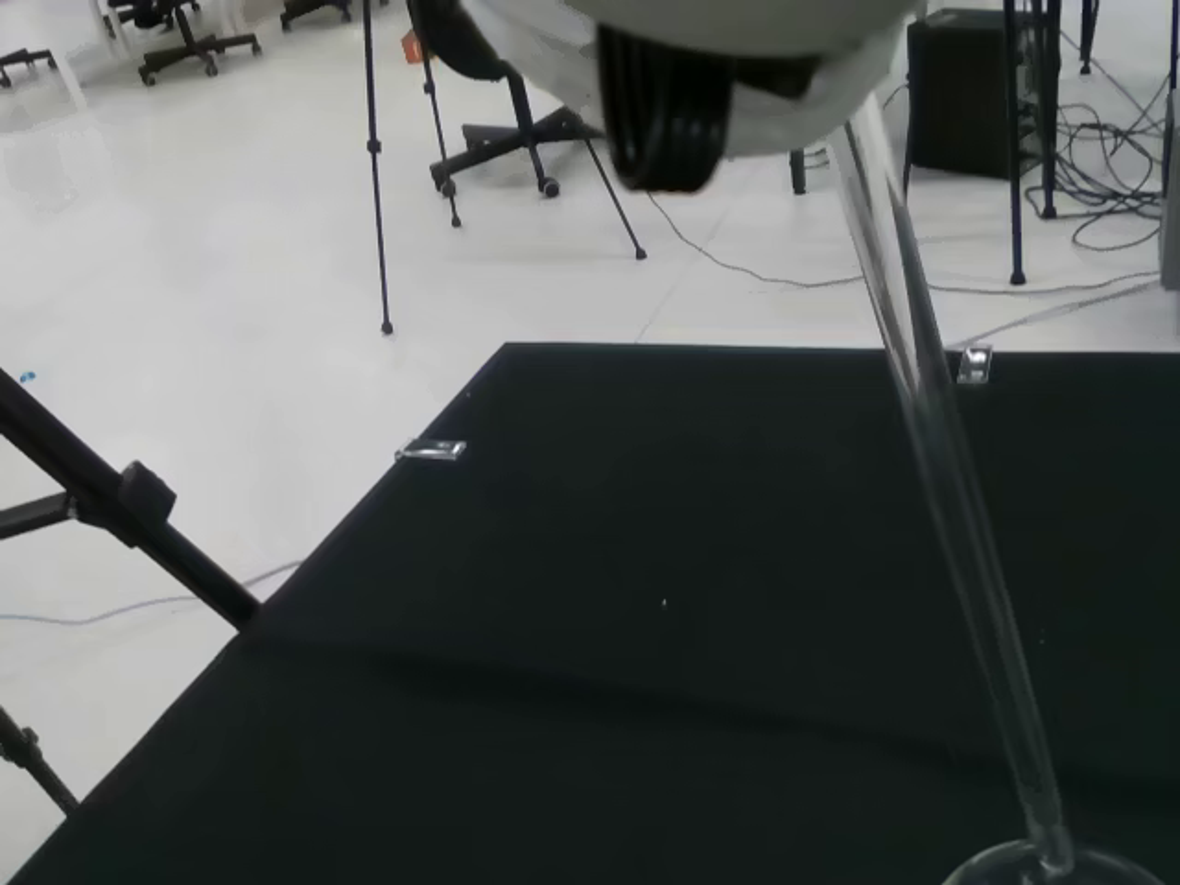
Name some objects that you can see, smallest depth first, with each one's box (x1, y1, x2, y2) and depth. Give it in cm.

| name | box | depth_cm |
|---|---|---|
| black tripod | [0, 371, 260, 811] | 59.9 |
| silver metal clip | [957, 347, 992, 385] | 72.3 |
| silver metal clip | [395, 439, 466, 463] | 75.0 |
| black cable | [1055, 83, 1165, 253] | 266.1 |
| black box | [907, 9, 1045, 179] | 269.3 |
| black office chair | [407, 0, 647, 260] | 299.4 |
| black tripod | [407, 4, 647, 260] | 344.4 |

